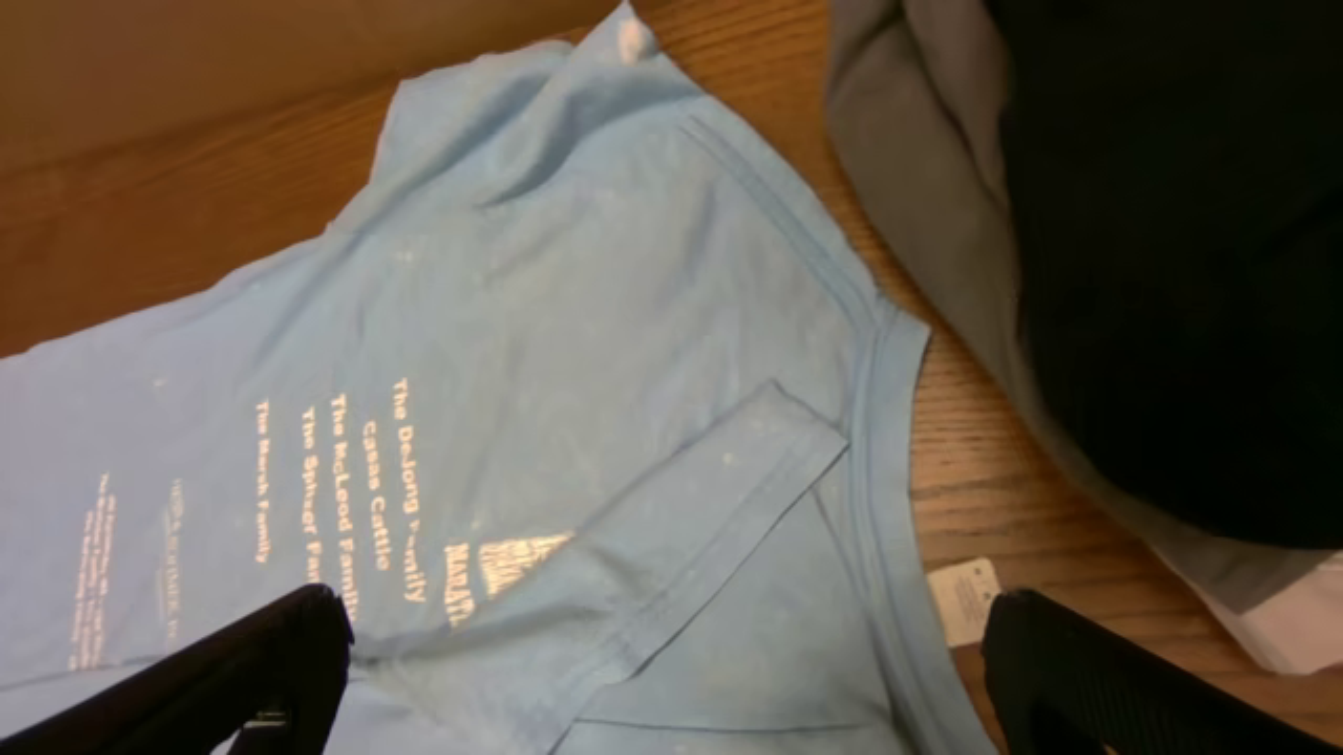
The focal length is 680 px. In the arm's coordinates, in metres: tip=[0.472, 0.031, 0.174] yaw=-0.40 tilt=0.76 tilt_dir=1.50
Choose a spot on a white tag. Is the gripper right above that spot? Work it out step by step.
White tag: at (962, 586)
Where the gripper would land: (806, 590)
Offset right in the image: about 0.056 m
Offset up in the image: about 0.002 m
Image right, in the arm's axes = (cos(yaw), sin(yaw)) = (cos(-0.40), sin(-0.40)) = (0.921, -0.389)
Image up, in the arm's axes = (-sin(yaw), cos(yaw)) = (0.389, 0.921)
Move = offset right * image right + offset up * image up = 0.056 * (0.921, -0.389) + 0.002 * (0.389, 0.921) = (0.052, -0.020) m
Goal = tip + move = (0.472, 0.031) + (0.052, -0.020) = (0.524, 0.011) m
Length of the move = sqrt(0.052^2 + (-0.020)^2) = 0.056 m
Lined up (within 0.02 m)? 0.056 >= 0.02, so no
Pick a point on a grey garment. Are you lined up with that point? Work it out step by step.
Grey garment: at (915, 93)
Where the gripper would land: (806, 590)
Offset right in the image: about 0.053 m
Offset up in the image: about 0.172 m
Image right, in the arm's axes = (cos(yaw), sin(yaw)) = (cos(-0.40), sin(-0.40)) = (0.921, -0.389)
Image up, in the arm's axes = (-sin(yaw), cos(yaw)) = (0.389, 0.921)
Move = offset right * image right + offset up * image up = 0.053 * (0.921, -0.389) + 0.172 * (0.389, 0.921) = (0.116, 0.138) m
Goal = tip + move = (0.472, 0.031) + (0.116, 0.138) = (0.588, 0.169) m
Length of the move = sqrt(0.116^2 + 0.138^2) = 0.180 m
Lined up (within 0.02 m)? 0.180 >= 0.02, so no
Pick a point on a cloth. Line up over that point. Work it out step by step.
Cloth: at (525, 412)
Where the gripper would land: (806, 590)
Offset right in the image: about -0.128 m
Offset up in the image: about 0.078 m
Image right, in the arm's axes = (cos(yaw), sin(yaw)) = (cos(-0.40), sin(-0.40)) = (0.921, -0.389)
Image up, in the arm's axes = (-sin(yaw), cos(yaw)) = (0.389, 0.921)
Move = offset right * image right + offset up * image up = -0.128 * (0.921, -0.389) + 0.078 * (0.389, 0.921) = (-0.088, 0.122) m
Goal = tip + move = (0.472, 0.031) + (-0.088, 0.122) = (0.384, 0.153) m
Length of the move = sqrt((-0.088)^2 + 0.122^2) = 0.150 m
Lined up before the move (within 0.02 m)? 0.150 >= 0.02, so no
